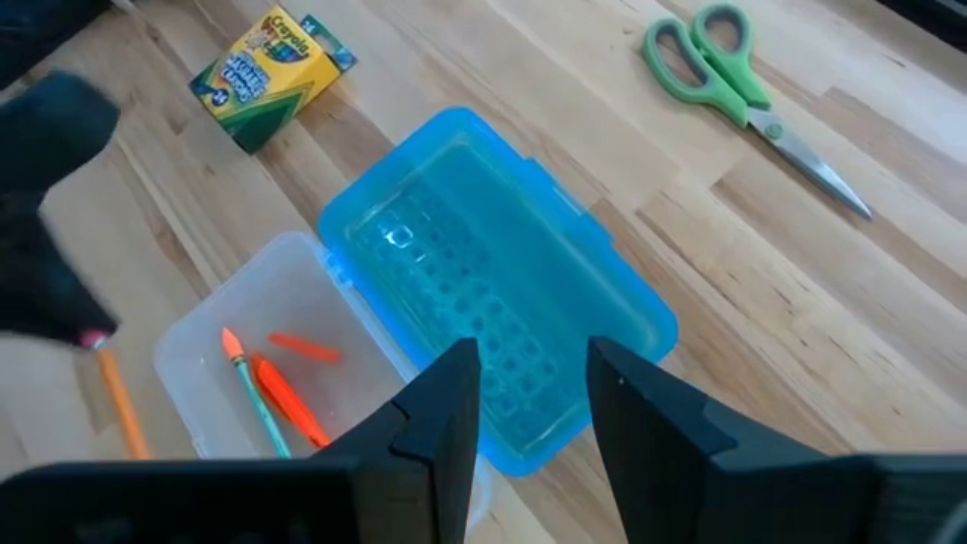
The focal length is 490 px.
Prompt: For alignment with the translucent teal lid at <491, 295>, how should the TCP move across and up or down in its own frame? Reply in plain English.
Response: It's 1.2 cm to the left and 7.5 cm down in the gripper's frame.

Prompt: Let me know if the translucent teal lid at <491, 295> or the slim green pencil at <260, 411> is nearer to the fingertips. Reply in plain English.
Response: Should be the translucent teal lid.

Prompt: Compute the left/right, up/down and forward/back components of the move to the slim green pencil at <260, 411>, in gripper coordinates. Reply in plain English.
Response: The fingertips will meet the slim green pencil at <260, 411> after a gripper-frame move of 17.1 cm to the left, 15.1 cm down and 18.3 cm forward.

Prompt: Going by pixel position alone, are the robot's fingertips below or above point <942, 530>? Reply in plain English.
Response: The robot's fingertips appear above point <942, 530> in the frame.

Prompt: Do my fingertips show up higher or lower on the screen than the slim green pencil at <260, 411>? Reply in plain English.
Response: The fingertips are higher in the picture.

